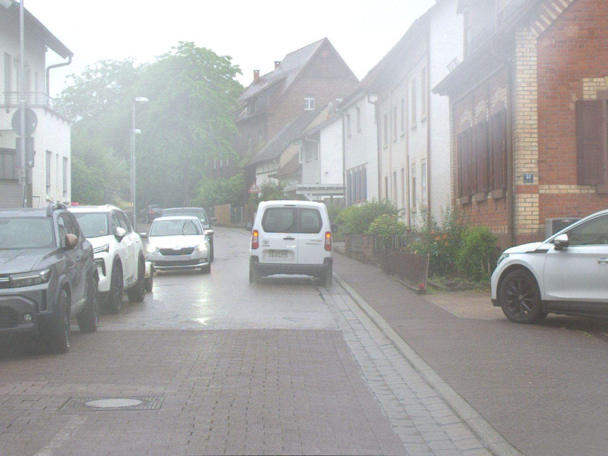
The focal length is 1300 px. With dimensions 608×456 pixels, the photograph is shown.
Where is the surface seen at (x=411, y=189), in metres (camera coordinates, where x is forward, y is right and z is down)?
(45.68, 3.76, -1.33)

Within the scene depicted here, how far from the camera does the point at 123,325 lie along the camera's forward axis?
18.1 meters

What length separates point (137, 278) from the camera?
2074 centimetres

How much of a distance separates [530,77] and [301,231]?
595 centimetres

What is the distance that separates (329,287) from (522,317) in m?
10.8

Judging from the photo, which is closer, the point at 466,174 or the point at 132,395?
the point at 132,395

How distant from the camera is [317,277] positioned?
90.0 feet

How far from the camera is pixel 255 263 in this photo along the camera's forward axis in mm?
26720

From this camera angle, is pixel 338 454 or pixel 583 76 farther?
pixel 583 76

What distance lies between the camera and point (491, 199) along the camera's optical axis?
28.2 meters

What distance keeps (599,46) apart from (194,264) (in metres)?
12.2

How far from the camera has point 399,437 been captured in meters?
9.15

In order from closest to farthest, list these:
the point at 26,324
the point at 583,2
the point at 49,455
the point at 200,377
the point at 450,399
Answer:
1. the point at 49,455
2. the point at 450,399
3. the point at 200,377
4. the point at 26,324
5. the point at 583,2

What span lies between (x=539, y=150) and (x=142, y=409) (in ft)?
48.8

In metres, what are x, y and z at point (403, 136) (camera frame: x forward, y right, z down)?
(48.94, 3.73, -3.42)

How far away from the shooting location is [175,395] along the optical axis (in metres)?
11.4

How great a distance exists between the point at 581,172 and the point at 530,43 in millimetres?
2524

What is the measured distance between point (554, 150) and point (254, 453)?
1637 centimetres

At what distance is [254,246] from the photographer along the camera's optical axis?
26.9 meters

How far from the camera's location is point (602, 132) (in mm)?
23776

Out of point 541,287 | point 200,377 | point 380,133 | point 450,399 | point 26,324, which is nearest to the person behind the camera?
point 450,399

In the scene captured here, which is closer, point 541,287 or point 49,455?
point 49,455

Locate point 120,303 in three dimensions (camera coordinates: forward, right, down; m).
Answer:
(19.33, -2.74, 1.12)
